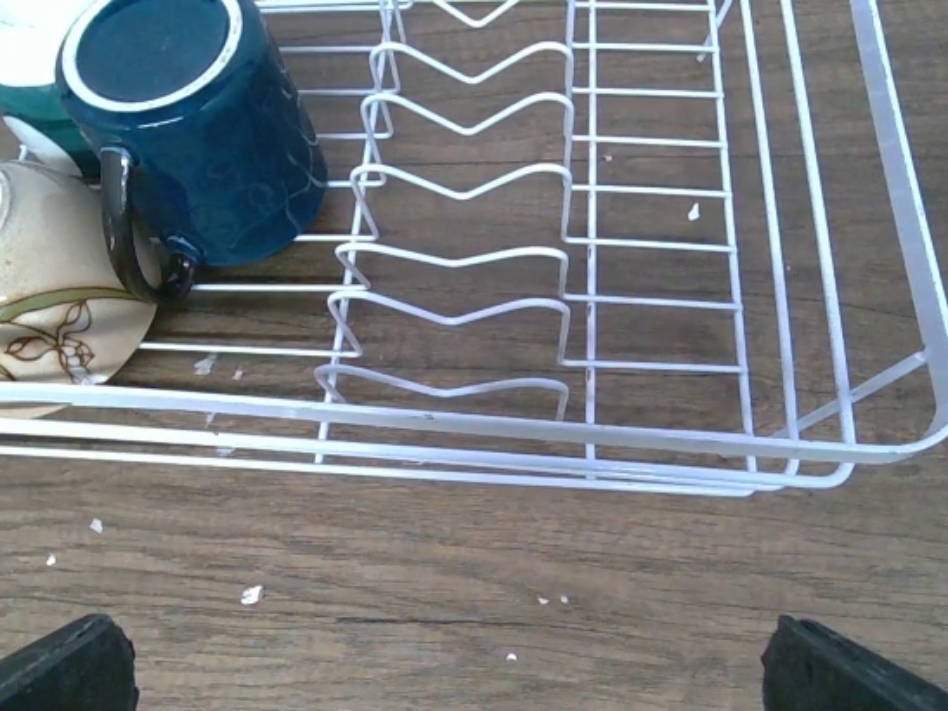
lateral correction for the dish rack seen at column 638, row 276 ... right
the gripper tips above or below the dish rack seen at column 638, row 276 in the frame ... below
